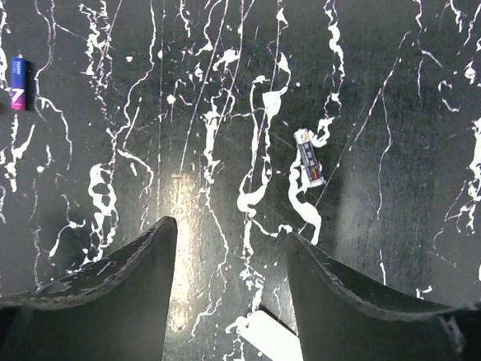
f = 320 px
Input: What's the range from the camera to the small battery at (17, 62)?
Output: 271 mm
Input: Need to know: does aligning with the small battery at (17, 62) require a leftward move of the jaws?
Output: Yes
